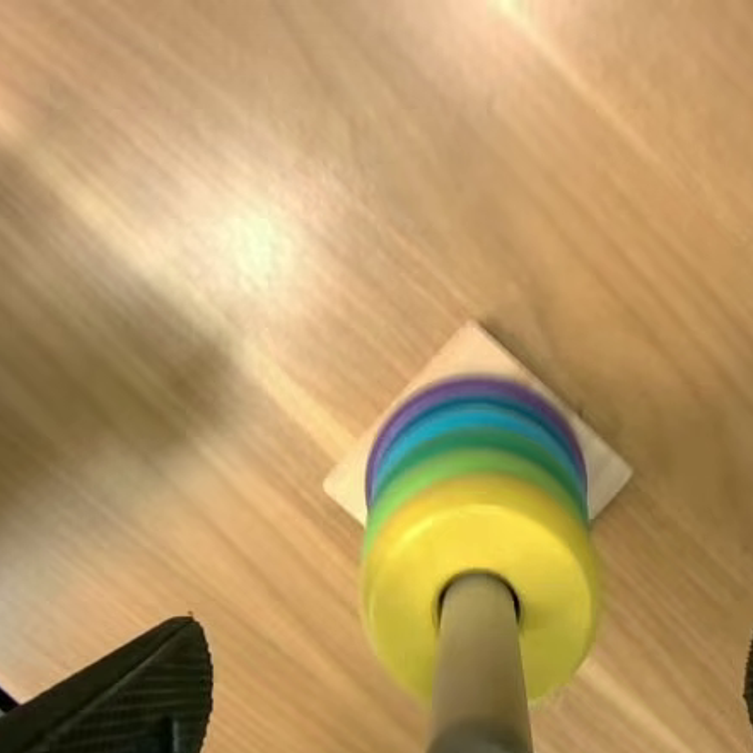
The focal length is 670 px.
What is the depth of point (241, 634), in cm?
27.6
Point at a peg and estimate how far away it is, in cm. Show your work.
Location: (482, 700)
Edges: (432, 694), (525, 694)
Size in the image = 525 - 432 = 93 px
True size ≈ 1.4 cm
Distance from the camera = focal length × true size / size in the image = 670 × 1.4 / 93 = 10.1 cm
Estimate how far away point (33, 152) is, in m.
0.25
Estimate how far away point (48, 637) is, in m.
0.28
